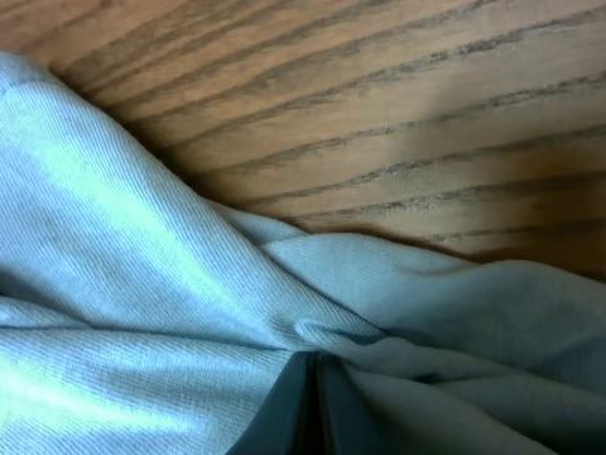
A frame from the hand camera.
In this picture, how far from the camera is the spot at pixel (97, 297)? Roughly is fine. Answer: 12 centimeters
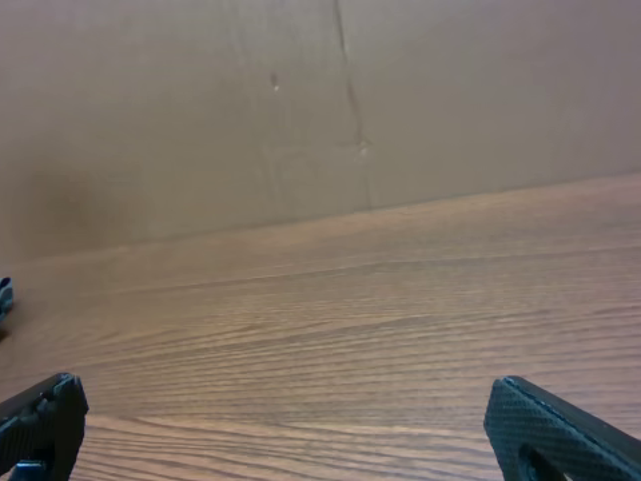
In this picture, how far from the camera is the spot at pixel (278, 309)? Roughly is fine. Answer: 47 centimeters
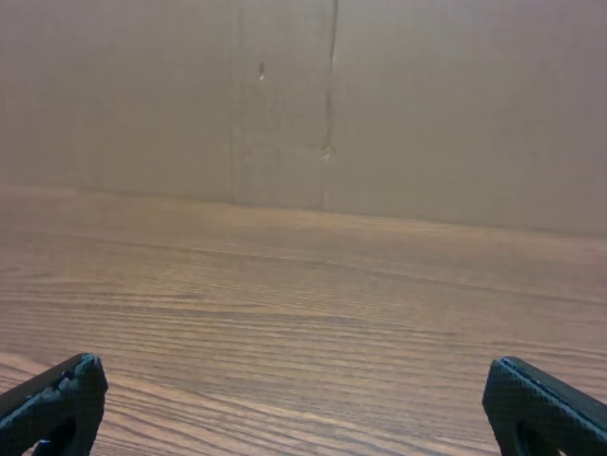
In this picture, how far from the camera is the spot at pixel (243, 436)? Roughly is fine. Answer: 29 centimeters
